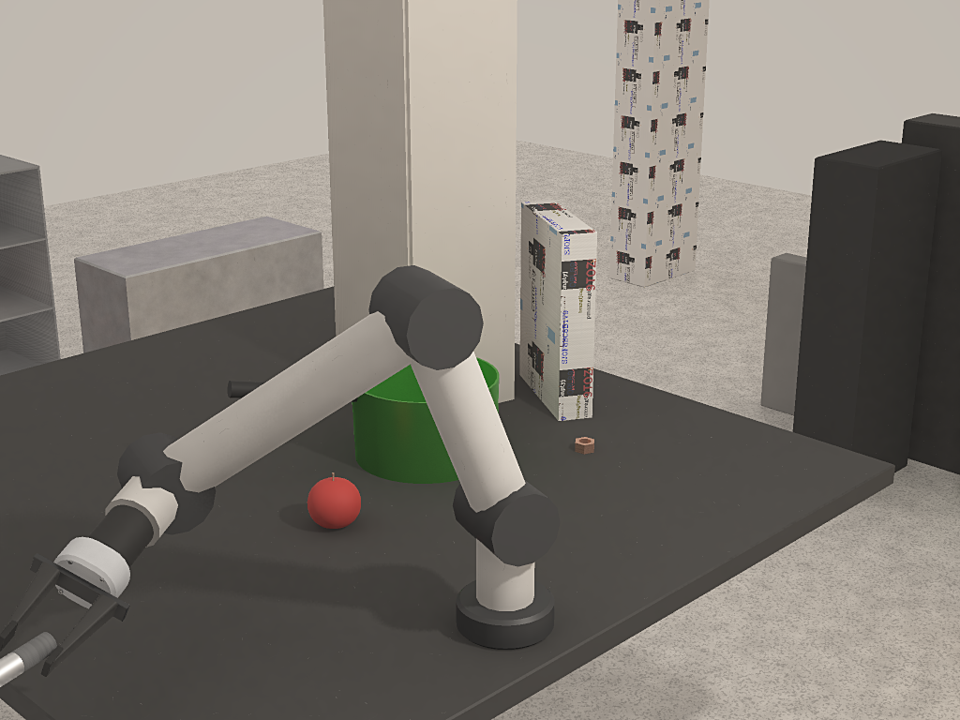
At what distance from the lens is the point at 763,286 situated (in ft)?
17.32

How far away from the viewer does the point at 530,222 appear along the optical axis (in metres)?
2.09

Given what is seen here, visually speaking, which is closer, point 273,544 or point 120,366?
point 273,544

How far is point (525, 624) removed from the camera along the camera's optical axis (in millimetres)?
1451

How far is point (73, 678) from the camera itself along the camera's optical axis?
4.633ft

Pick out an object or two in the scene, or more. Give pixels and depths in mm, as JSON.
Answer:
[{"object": "box", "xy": [558, 307], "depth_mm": 1994}]

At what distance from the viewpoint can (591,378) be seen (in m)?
2.03

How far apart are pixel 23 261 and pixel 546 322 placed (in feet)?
5.96

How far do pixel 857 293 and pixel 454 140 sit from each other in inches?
67.63

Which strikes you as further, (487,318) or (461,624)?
(487,318)

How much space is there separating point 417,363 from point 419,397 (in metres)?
0.67

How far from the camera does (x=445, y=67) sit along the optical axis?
6.217ft

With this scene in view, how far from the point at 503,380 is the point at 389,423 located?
32.5cm

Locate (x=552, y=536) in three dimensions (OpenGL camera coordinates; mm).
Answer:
(74, -181, -1444)

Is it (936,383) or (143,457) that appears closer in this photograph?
(143,457)

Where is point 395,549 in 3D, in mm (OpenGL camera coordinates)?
(-101, -225, -1670)

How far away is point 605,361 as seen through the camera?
14.795 feet

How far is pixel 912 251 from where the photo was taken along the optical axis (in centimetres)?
346.4
